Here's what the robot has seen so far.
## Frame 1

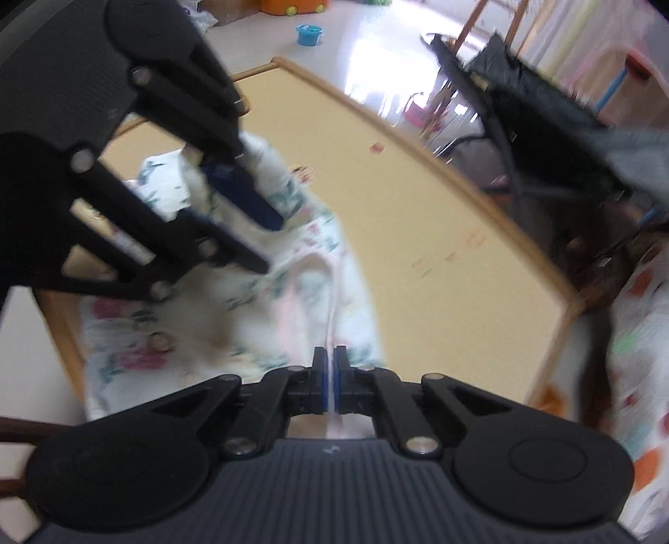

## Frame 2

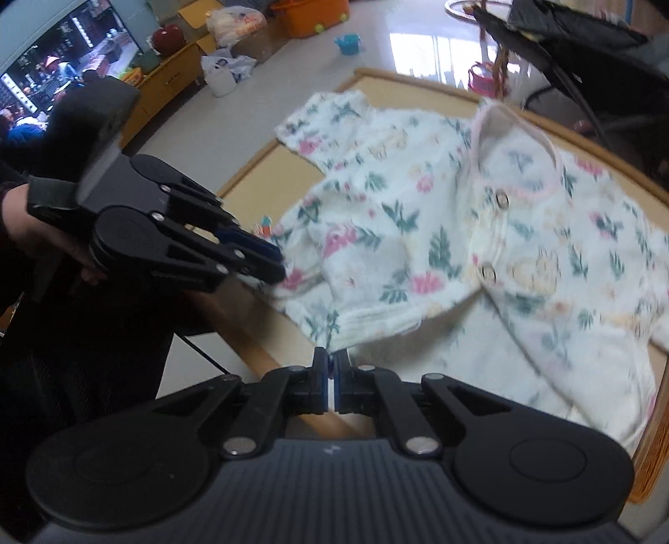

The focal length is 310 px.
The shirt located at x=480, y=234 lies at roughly 0.224 m from the camera.
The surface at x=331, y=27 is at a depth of 1.644 m.
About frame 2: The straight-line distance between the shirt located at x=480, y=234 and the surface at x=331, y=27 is 2.252 m.
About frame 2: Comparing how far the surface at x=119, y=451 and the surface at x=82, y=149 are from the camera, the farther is the surface at x=82, y=149.
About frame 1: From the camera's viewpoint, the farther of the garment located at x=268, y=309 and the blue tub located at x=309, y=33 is the blue tub.
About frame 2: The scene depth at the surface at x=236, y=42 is 1.399 m.
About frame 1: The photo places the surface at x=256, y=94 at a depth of 0.323 m.
